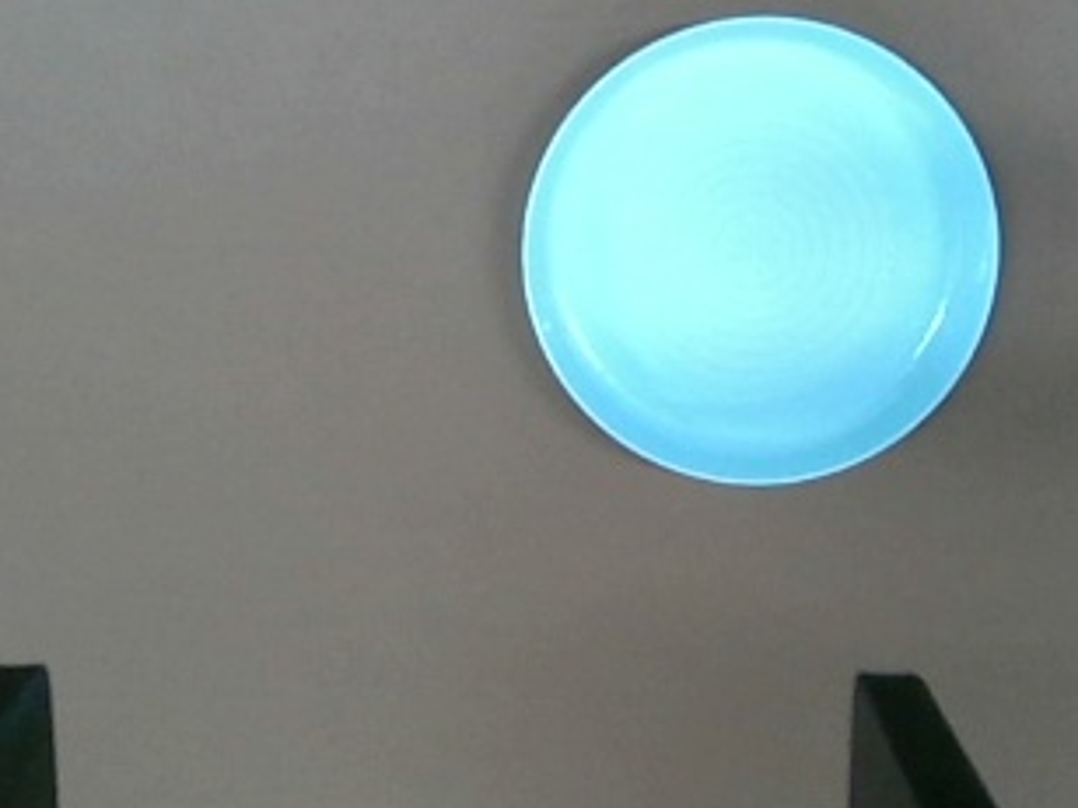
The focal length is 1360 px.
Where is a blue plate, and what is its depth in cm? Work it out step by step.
Pixel: (761, 218)
Opposite edges: (523, 251), (995, 251)
Size in the image = 995 - 523 = 472 px
Real size: about 18.4 cm
Distance from the camera = focal length * real size / size in the image = 1360 * 18.4 / 472 = 53.0 cm
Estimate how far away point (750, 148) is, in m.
0.534
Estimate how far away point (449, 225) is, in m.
0.551
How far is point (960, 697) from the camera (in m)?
0.568
